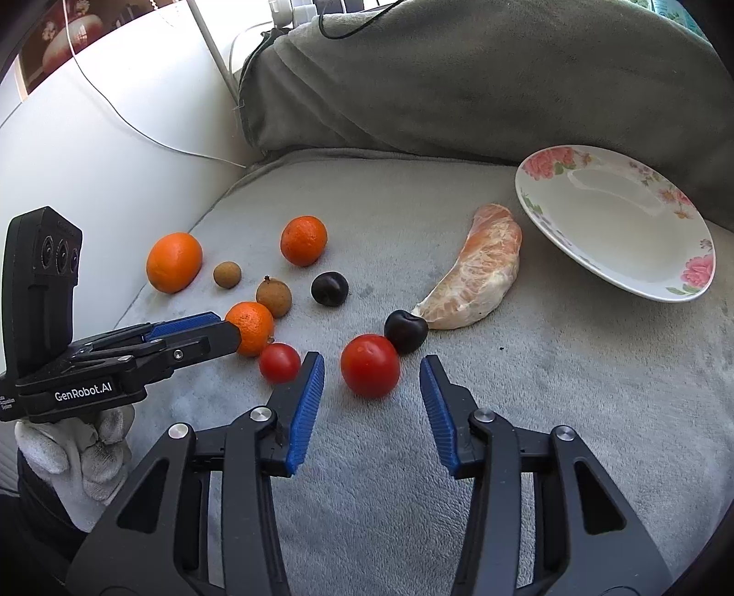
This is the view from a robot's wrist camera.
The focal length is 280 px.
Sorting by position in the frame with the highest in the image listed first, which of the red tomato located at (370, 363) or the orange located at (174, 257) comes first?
The orange.
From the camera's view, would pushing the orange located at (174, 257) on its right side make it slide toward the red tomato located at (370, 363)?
No.
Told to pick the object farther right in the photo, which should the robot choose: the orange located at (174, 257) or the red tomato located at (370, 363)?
The red tomato.
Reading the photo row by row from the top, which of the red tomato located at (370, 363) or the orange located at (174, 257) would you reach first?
The orange.
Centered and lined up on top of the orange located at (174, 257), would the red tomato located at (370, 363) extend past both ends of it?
No.
